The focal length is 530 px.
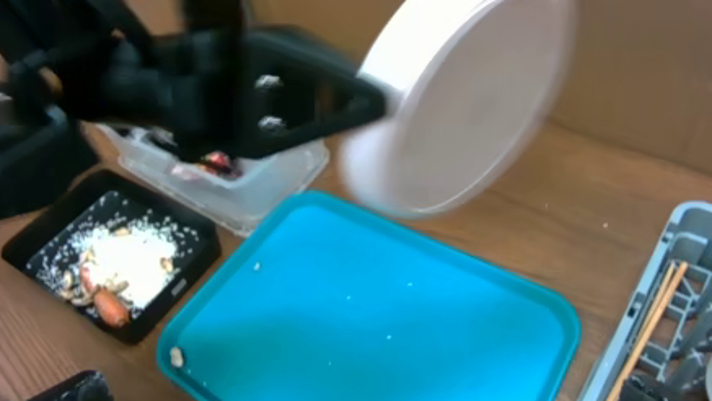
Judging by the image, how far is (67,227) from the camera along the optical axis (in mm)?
784

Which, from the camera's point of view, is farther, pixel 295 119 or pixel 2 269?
pixel 2 269

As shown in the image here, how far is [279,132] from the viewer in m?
0.274

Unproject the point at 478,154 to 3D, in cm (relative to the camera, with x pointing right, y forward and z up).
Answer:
(8.0, 34.4, 3.0)

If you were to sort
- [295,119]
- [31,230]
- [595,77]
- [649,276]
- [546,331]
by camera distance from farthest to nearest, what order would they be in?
[31,230], [595,77], [546,331], [649,276], [295,119]

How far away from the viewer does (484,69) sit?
0.974 feet

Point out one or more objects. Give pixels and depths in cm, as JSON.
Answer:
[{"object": "chopsticks", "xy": [639, 344], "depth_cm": 48.7}]

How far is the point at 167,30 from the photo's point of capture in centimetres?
103.9

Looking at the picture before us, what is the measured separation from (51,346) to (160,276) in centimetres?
15.2

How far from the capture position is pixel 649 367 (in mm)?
515

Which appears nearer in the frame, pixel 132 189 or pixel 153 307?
pixel 153 307

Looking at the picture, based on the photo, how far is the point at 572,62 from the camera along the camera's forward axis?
0.699 meters

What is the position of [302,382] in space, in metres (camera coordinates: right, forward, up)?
(-0.058, 0.571, -0.197)

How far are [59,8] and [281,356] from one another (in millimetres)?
431

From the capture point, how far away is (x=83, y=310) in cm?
67.5

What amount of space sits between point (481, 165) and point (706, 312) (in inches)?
13.48

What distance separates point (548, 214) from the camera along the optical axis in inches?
26.62

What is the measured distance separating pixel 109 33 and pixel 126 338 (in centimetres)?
44.6
